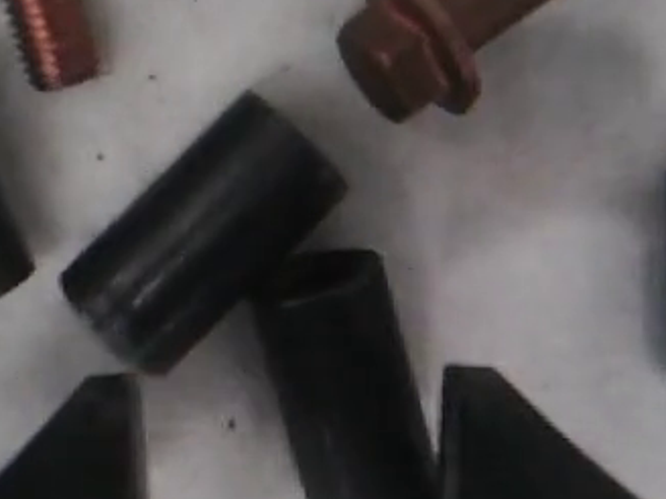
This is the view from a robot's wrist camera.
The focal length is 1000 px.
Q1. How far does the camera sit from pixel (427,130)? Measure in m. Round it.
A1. ~0.13 meters

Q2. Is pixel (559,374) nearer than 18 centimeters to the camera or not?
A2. yes

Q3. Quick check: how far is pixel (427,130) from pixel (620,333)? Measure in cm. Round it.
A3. ~4 centimeters

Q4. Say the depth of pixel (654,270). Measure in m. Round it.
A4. ~0.14 meters

